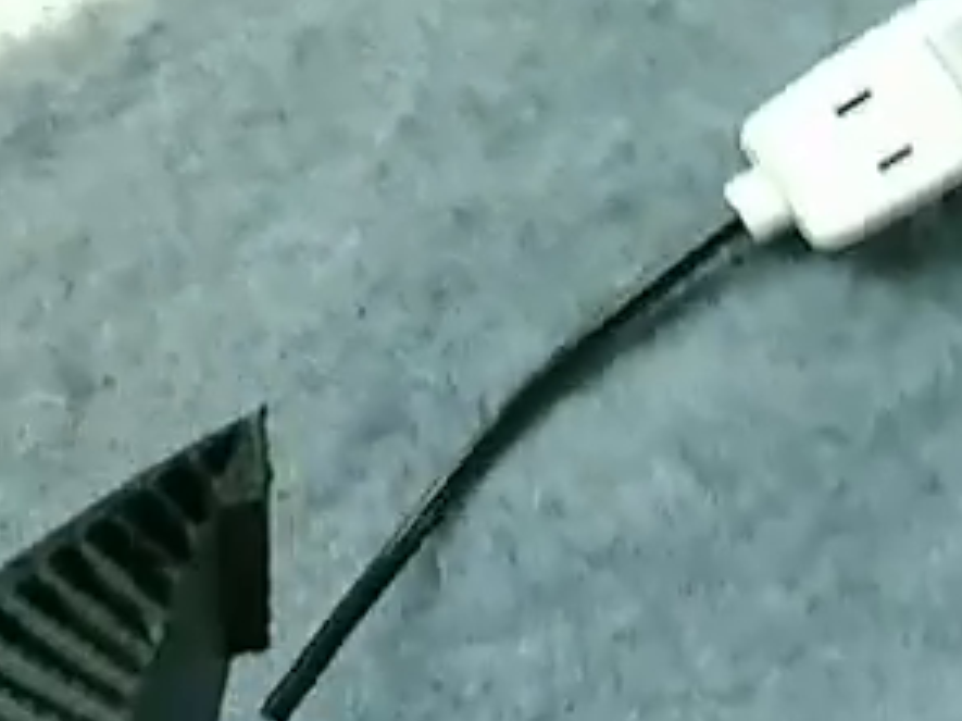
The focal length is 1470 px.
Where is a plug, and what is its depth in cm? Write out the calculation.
Pixel: (924, 99)
Edge pixels: (866, 35), (959, 181)
Apparent span = √((959 − 866)² + (181 − 35)²) = 173 px
True span ≈ 2.9 cm
Depth = focal length × true span / apparent span = 1470 × 2.9 / 173 = 24.6 cm
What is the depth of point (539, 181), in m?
0.268
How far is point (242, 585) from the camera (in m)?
0.118
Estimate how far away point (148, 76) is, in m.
0.284
